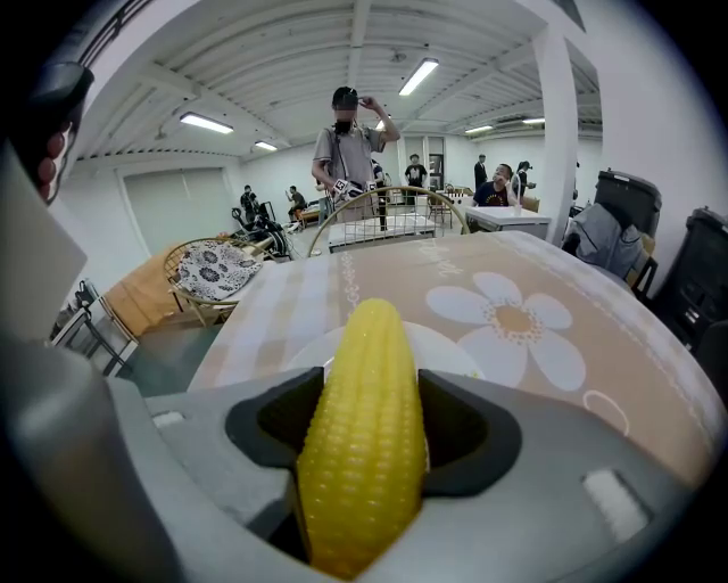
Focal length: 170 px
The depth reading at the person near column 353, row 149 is 107 cm.
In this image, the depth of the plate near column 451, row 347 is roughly 12 cm.
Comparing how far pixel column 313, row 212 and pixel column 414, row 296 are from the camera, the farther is pixel column 313, row 212.
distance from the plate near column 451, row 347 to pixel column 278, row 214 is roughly 629 cm
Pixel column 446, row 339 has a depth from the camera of 13 cm.
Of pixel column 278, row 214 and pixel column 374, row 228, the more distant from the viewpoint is pixel column 278, row 214.
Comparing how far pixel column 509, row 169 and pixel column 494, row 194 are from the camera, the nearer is pixel column 509, row 169.
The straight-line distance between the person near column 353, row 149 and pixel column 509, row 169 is 168 cm.
